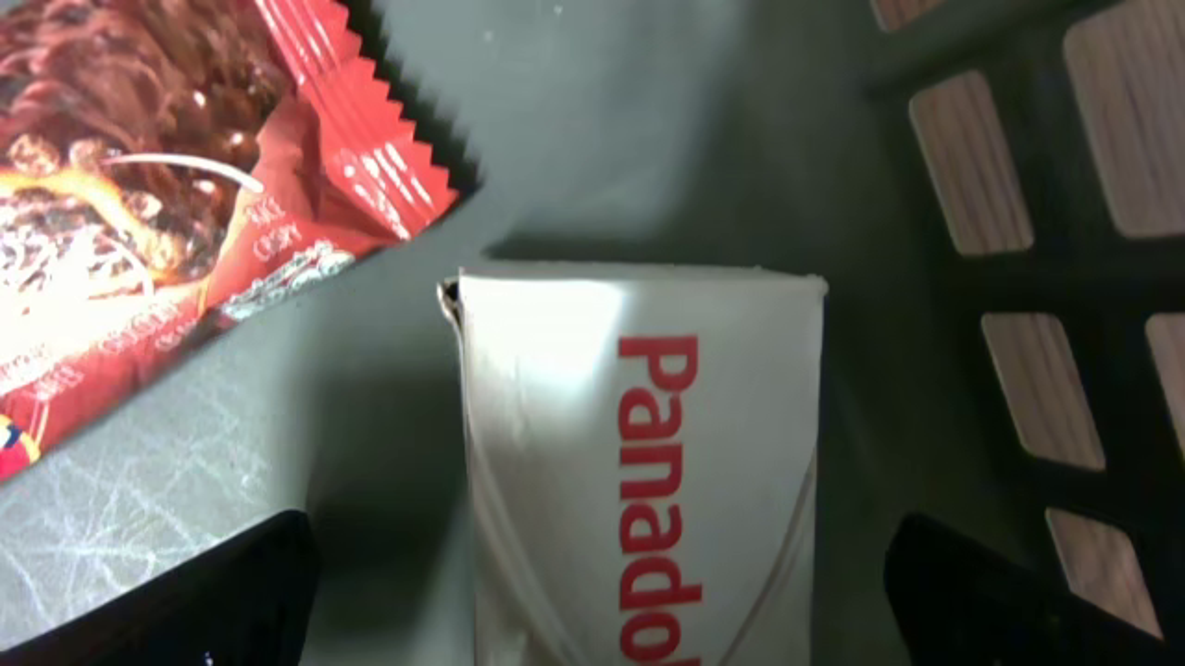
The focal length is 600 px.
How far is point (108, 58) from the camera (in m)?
0.073
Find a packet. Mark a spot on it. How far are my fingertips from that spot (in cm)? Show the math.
Where the fingertips would meet: pixel (592, 546), depth: about 9.5 cm
Packet: pixel (639, 367), depth: about 7.7 cm
Ahead = object depth - fingertip depth = 7.7 - 9.5 = -1.8 cm
Right of the fingertips: about 0.6 cm
Down from the fingertips: about -2.9 cm
Total distance = sqrt(ahead^2 + right^2 + down^2) = sqrt((-1.8)^2 + 0.6^2 + (-2.9)^2) = 3.5 cm
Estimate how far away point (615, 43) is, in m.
0.098
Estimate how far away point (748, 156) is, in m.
0.102
